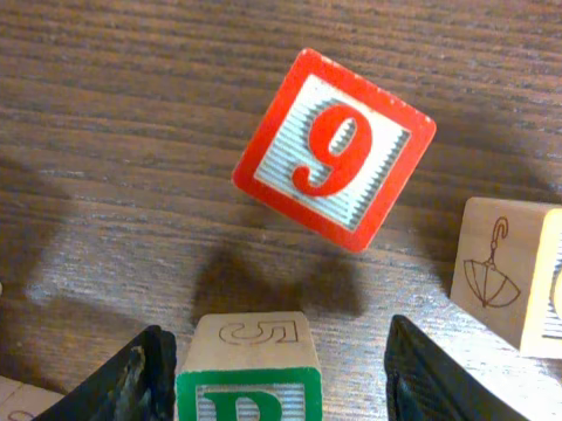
[request] From where this photo was taken, how far away is the spot at pixel x=127, y=59 in mm? Return JSON.
[reply] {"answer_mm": 100}
[request] Where along the depth axis is the spot at pixel x=273, y=261, counting from the camera in mm? Return JSON.
[reply] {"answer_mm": 106}
[request] does the camera sit more than 200 mm from the spot at pixel x=264, y=285
Return JSON.
[reply] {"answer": false}
